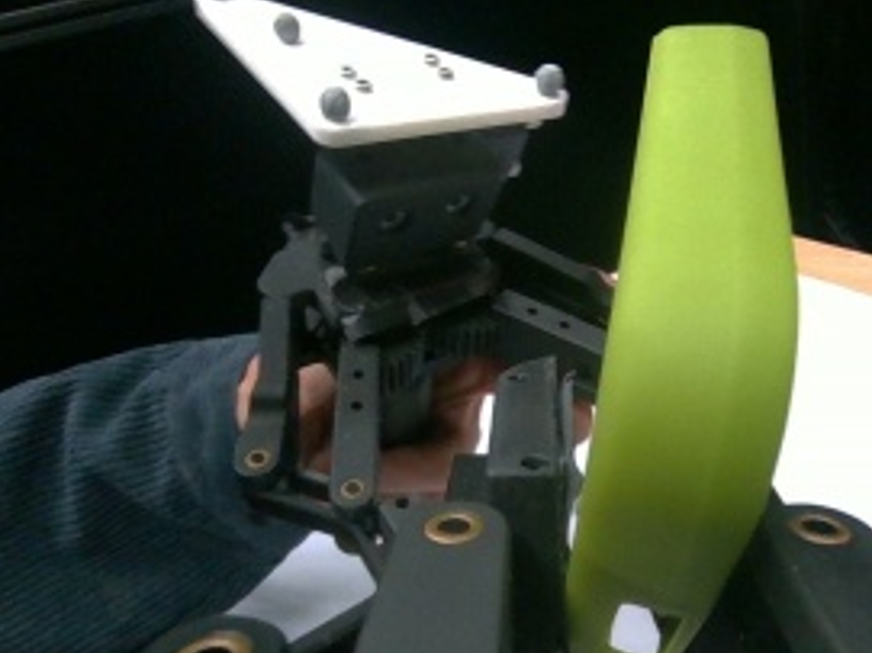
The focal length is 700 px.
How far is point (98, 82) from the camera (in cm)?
72.0
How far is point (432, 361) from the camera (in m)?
0.204
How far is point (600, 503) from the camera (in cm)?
6.5
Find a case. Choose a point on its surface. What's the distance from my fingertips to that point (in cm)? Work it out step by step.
Where the fingertips would meet: at (581, 421), depth ≈ 11.2 cm
Case: at (696, 300), depth ≈ 5.9 cm
Ahead = object depth − fingertip depth = 5.9 − 11.2 = -5.3 cm
Right of the fingertips ≈ 0.6 cm
Down from the fingertips ≈ -1.3 cm
Straight-line distance = √(ahead² + right² + down²) = √((-5.3)² + 0.6² + (-1.3)²) = 5.5 cm
